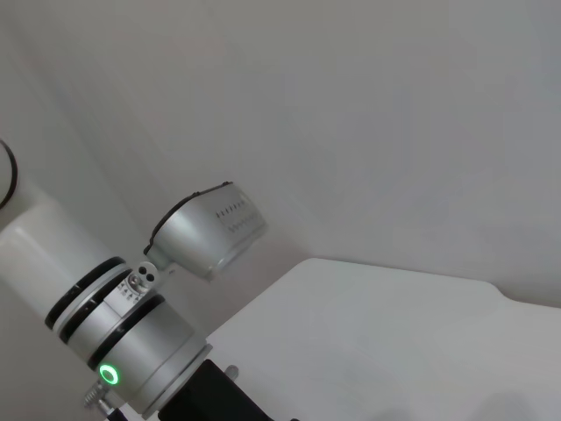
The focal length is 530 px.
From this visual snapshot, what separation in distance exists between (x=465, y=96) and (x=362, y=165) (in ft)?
0.59

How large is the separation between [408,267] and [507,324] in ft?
0.57

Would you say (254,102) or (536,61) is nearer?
(536,61)

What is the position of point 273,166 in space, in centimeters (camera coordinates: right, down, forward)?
(-1.8, -6.7, 77.3)

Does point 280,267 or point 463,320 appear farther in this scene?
point 280,267

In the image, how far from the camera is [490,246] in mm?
564

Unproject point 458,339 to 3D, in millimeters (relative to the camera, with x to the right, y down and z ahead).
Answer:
(180, 133, 557)

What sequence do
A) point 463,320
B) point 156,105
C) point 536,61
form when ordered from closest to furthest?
point 536,61, point 463,320, point 156,105

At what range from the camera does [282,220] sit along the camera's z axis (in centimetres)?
85.1

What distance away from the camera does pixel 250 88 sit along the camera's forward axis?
0.70 metres

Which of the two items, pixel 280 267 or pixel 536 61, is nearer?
pixel 536 61

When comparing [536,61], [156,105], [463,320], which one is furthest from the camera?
[156,105]

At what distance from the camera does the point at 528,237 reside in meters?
0.52

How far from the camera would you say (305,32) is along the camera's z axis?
573 mm

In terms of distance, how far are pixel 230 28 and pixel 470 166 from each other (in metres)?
0.34

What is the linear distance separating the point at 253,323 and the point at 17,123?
679 millimetres

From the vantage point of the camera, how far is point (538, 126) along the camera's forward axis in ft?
1.44

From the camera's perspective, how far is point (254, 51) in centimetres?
65.5

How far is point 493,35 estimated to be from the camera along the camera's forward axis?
419 millimetres

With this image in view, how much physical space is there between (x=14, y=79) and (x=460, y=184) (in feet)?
3.13

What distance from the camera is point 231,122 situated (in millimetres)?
787

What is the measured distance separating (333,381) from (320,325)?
125mm

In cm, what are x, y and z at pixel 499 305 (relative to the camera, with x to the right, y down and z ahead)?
(22.9, 10.1, 57.7)
